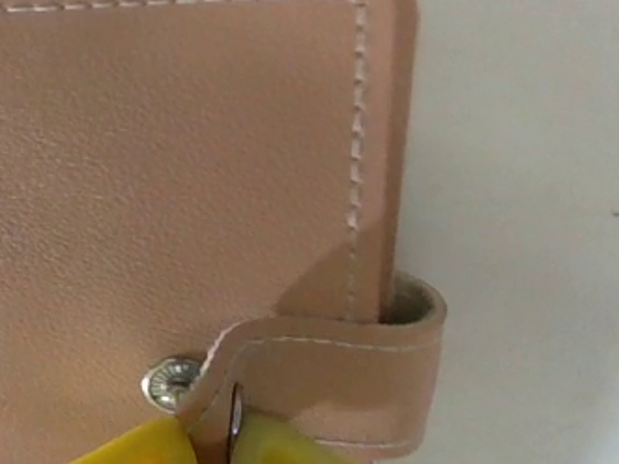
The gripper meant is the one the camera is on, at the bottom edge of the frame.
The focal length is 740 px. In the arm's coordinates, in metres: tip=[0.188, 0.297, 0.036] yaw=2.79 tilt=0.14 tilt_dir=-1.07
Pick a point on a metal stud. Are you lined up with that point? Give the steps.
Metal stud: at (172, 382)
Spot straight below the gripper: (230, 363)
Error right in the image ~ -0.006 m
Error up in the image ~ 0.010 m, ignoring height (the point only appears below the landing spot because of the viewpoint)
Image right, in the arm's axes = (cos(yaw), sin(yaw)) = (cos(2.79), sin(2.79)) = (-0.939, 0.344)
Image up, in the arm's axes = (-sin(yaw), cos(yaw)) = (-0.344, -0.939)
Move = error right * image right + error up * image up = -0.006 * (-0.939, 0.344) + 0.010 * (-0.344, -0.939) = (0.002, -0.011) m
New position = tip + move = (0.188, 0.297) + (0.002, -0.011) = (0.190, 0.286) m
Length of the move = sqrt(0.002**2 + (-0.011)**2) = 0.011 m
Lined up (within 0.02 m)? 0.011 < 0.02, so yes
